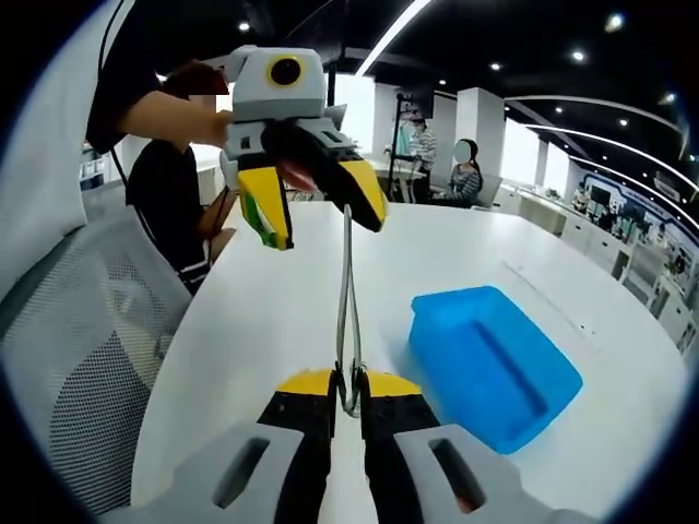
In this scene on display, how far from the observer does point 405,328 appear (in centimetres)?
25.5

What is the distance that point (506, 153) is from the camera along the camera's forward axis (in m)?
3.722

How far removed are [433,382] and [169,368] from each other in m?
0.262

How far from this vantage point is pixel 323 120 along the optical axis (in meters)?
0.166

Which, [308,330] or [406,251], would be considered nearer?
[308,330]

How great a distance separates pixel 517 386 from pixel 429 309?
0.438 feet

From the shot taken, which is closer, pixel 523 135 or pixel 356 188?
pixel 356 188

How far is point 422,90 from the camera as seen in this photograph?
1407 mm

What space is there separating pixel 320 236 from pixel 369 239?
104mm

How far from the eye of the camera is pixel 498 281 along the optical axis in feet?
1.172

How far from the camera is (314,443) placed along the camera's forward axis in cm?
5.3

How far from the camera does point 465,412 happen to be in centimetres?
13.3

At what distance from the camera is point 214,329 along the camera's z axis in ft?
0.738

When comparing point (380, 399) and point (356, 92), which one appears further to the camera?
point (356, 92)

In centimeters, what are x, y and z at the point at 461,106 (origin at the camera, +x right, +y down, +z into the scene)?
(213.4, -310.2, 328.9)

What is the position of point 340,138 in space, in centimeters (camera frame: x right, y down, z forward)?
(-0.8, -9.6, 15.3)

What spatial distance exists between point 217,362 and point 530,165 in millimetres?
6296

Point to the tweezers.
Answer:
(347, 307)
